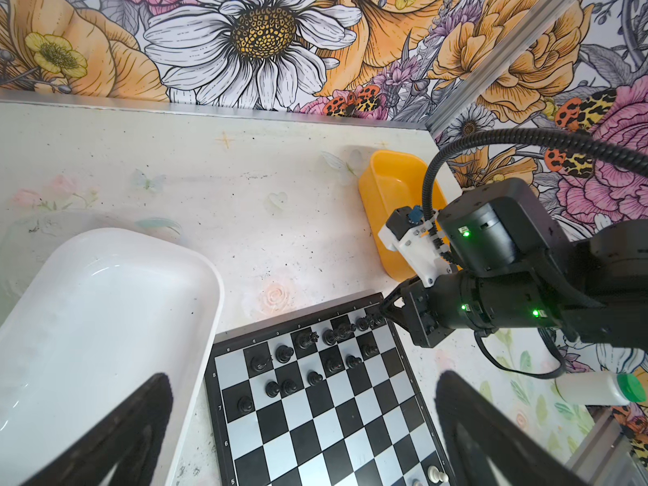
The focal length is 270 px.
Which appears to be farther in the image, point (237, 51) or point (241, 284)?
point (237, 51)

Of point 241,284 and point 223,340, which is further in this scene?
point 241,284

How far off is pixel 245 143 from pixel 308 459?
1.466 feet

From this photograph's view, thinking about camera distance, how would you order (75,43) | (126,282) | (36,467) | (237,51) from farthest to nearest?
(237,51)
(75,43)
(126,282)
(36,467)

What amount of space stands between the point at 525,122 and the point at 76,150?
0.882 metres

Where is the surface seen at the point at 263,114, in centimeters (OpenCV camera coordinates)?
(-12.7, -24.9, 54.8)

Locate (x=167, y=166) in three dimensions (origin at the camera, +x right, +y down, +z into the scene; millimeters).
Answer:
(-240, -108, 395)

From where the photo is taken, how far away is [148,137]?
40.0cm

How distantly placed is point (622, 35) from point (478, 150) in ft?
0.962

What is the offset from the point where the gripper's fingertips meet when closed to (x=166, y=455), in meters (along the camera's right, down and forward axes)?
(-0.130, 0.125, 0.138)

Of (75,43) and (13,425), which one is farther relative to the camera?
(75,43)

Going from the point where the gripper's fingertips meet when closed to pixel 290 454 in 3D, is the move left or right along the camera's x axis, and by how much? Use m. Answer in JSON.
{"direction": "left", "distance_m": 0.032}

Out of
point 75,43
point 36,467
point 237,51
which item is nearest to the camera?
point 36,467

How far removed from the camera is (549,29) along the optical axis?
60.5 centimetres

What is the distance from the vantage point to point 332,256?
1.524 ft

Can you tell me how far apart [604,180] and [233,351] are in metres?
0.752

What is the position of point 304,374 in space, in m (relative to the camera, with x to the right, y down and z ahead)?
(-0.027, 0.155, 0.350)

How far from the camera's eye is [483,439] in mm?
78

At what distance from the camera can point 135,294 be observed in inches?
12.22

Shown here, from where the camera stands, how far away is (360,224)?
52.5 cm

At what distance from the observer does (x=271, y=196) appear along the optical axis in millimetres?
459

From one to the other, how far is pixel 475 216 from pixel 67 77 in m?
0.561

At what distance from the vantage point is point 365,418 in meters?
0.364

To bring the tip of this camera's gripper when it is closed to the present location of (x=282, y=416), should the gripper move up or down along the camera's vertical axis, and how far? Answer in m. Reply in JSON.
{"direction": "down", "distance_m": 0.140}

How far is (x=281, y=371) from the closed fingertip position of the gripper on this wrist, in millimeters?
268

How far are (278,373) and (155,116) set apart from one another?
16.35 inches

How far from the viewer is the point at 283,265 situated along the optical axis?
0.417 m
